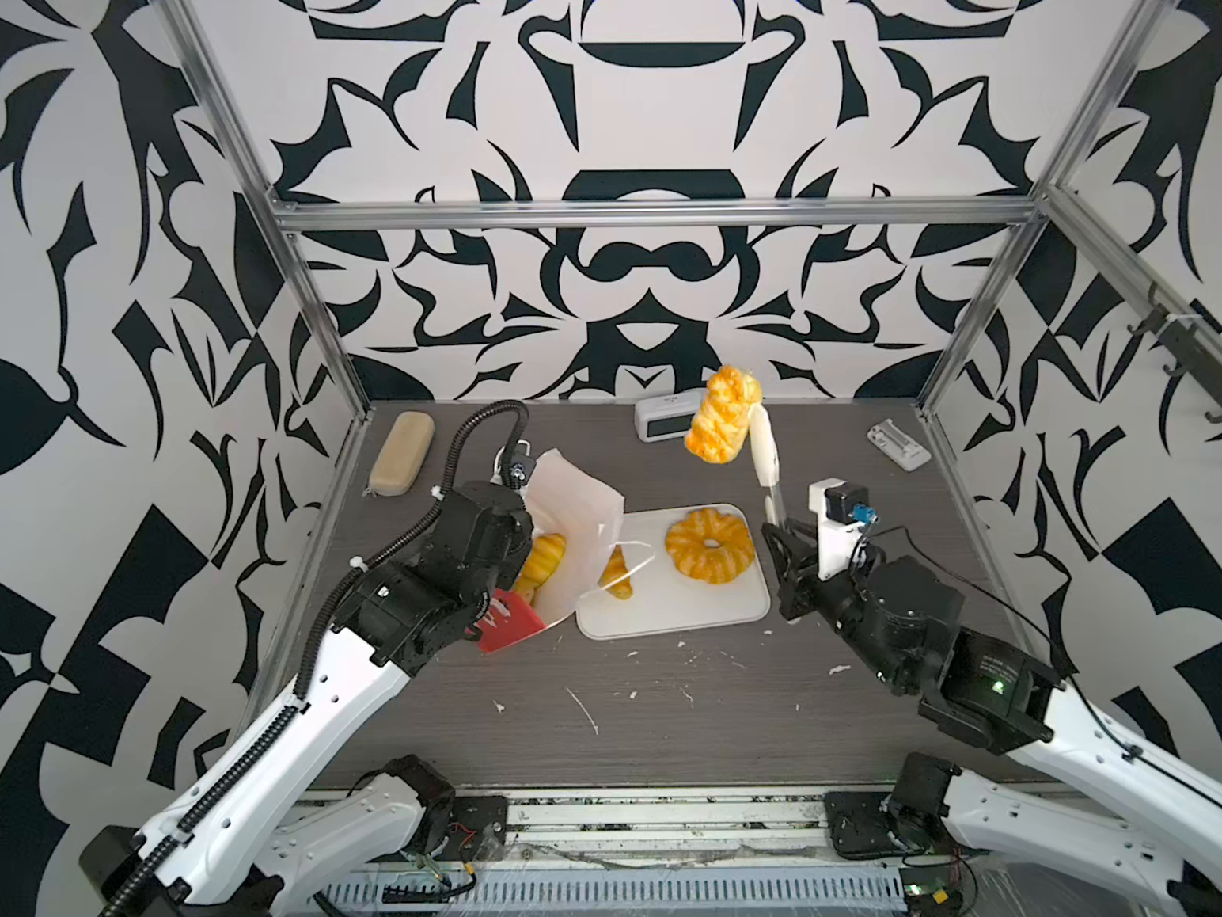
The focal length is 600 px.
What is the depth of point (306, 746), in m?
0.414
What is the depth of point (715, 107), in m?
0.850
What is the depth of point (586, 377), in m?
1.231
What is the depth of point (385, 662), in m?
0.449
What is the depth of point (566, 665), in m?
0.893
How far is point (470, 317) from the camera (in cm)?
111.5
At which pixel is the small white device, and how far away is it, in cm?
(887, 436), 116.2 cm
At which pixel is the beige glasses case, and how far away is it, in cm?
(407, 440), 111.8 cm
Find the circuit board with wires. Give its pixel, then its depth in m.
(929, 892), 0.716 m
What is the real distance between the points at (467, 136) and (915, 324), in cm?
85.2
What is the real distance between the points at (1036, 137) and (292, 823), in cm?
125.7
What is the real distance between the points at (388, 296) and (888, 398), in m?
1.015
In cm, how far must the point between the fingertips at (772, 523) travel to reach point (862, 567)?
10.6
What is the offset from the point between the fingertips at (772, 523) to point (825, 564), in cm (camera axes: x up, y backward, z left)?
-2.8, 10.4, -2.4
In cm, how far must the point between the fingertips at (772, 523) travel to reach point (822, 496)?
12.1
